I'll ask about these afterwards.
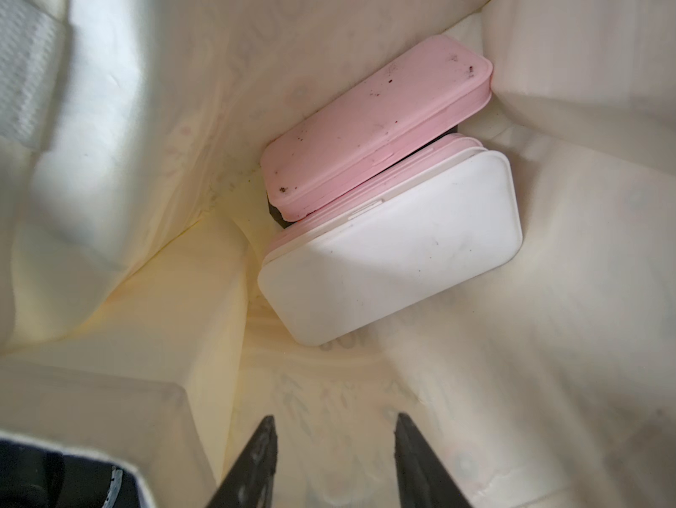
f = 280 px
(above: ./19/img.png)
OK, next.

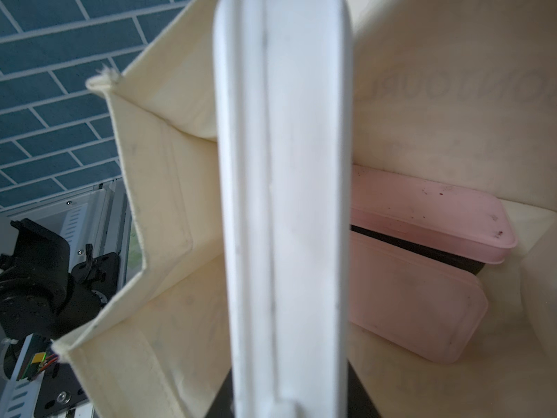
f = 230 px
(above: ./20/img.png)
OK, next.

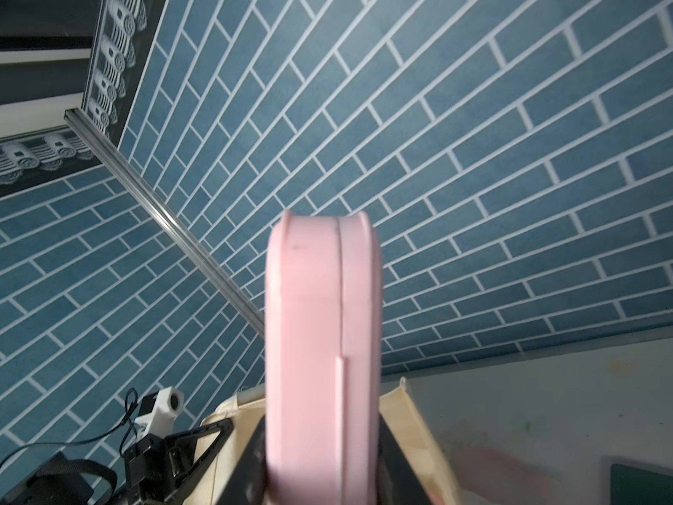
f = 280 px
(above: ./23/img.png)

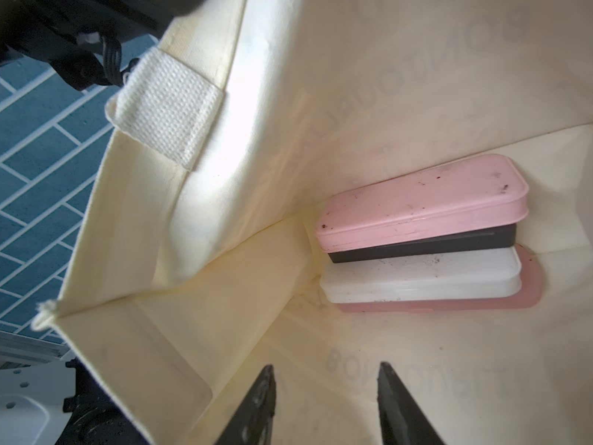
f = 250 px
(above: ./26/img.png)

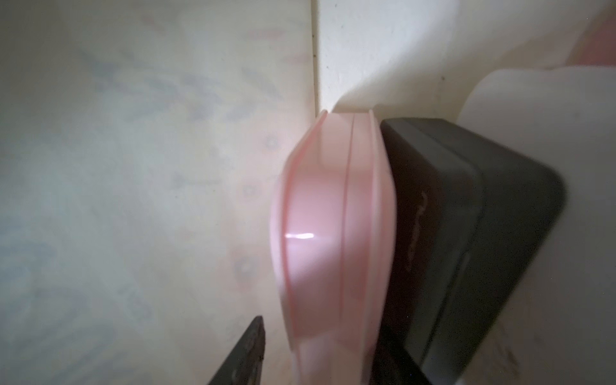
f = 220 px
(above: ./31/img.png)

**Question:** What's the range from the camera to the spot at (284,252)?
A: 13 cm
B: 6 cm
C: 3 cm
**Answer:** B: 6 cm

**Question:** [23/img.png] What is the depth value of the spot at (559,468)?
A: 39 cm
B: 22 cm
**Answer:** A: 39 cm

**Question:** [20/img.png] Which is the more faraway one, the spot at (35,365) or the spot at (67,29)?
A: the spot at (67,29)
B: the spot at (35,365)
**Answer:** A: the spot at (67,29)

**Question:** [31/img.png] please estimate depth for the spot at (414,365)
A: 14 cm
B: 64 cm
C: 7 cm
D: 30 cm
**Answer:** C: 7 cm

